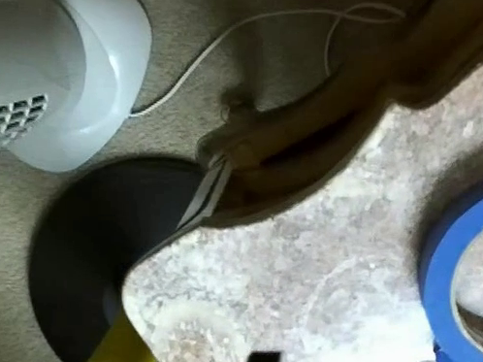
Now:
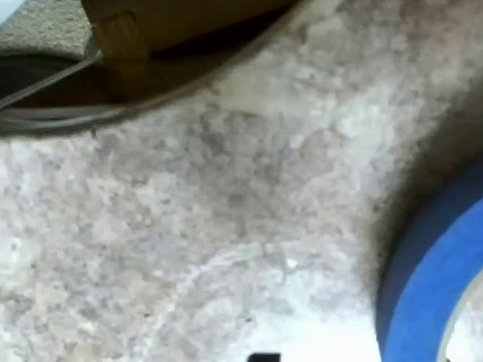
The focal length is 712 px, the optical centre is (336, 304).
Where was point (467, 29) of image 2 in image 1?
[439, 143]
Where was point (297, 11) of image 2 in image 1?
[359, 148]
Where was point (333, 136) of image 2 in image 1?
[384, 201]
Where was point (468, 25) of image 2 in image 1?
[439, 141]
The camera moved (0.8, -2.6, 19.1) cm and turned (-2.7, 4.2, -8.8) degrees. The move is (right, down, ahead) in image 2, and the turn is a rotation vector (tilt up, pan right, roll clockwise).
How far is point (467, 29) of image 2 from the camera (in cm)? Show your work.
In image 1: (439, 143)
Lens distortion: small
Corrected for the turn = (439, 143) rotated by (2.7, -4.2, 8.8) degrees = (413, 123)
Shift in y = 123 − 29 = 94 px
Pixels from centre = 123 − 304 = -181 px
Depth = (focal length × move down − pixels from centre × move ahead) ÷ shift = (712 × (-2.6) − (-181) × 19.1) ÷ 94 = (-1851.2 − (-3457.1)) ÷ 94 = 1605.9 ÷ 94 = 17.1 cm
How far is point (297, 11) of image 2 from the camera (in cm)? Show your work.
In image 1: (359, 148)
Lens distortion: small
Corrected for the turn = (359, 148) rotated by (2.7, -4.2, 8.8) degrees = (333, 114)
Shift in y = 114 − 11 = 103 px
Pixels from centre = 114 − 304 = -190 px
Depth = (focal length × move down − pixels from centre × move ahead) ÷ shift = (712 × (-2.6) − (-190) × 19.1) ÷ 103 = (-1851.2 − (-3629)) ÷ 103 = 1777.8 ÷ 103 = 17.3 cm
